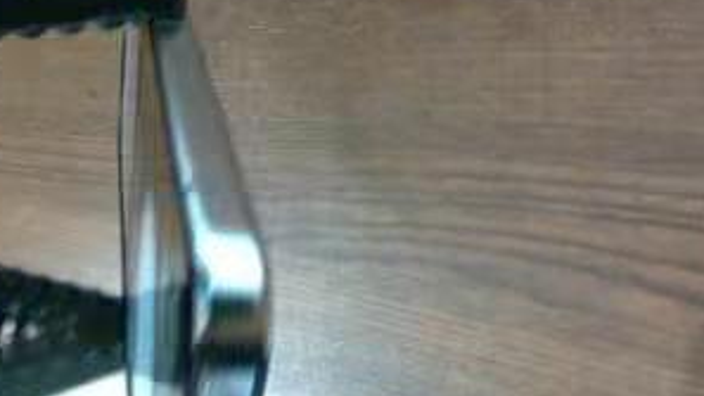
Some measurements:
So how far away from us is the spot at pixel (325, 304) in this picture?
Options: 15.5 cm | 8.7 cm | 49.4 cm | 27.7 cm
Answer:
27.7 cm
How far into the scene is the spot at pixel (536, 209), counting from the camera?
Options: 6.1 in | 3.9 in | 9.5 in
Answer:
9.5 in
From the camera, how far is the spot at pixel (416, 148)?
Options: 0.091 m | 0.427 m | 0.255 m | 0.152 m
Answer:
0.255 m
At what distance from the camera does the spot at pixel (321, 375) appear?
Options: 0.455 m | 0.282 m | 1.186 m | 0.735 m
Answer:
0.282 m
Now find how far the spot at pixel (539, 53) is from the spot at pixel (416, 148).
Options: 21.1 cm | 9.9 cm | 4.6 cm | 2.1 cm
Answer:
4.6 cm
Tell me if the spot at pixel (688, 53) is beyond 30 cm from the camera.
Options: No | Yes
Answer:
No
